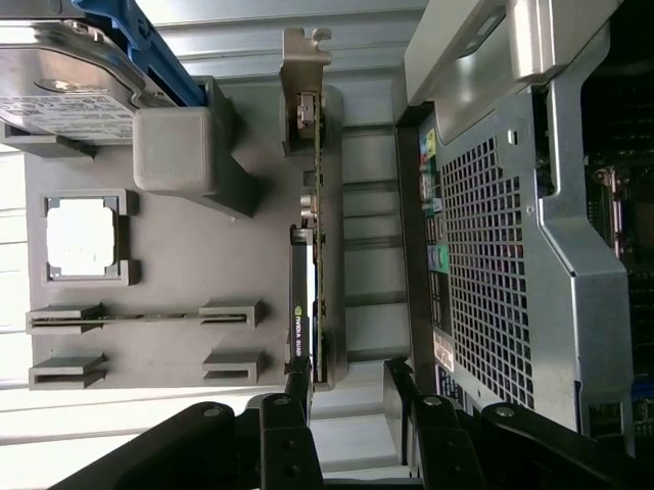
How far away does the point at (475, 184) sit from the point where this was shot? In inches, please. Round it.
Depth: 7 inches.
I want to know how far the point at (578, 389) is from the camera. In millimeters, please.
The depth is 119 millimeters.
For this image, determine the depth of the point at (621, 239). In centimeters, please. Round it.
It's roughly 27 centimeters from the lens.
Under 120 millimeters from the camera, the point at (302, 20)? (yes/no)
no
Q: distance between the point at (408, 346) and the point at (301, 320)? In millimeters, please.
About 112 millimeters, straight-line.
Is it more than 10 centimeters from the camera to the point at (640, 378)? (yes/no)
yes
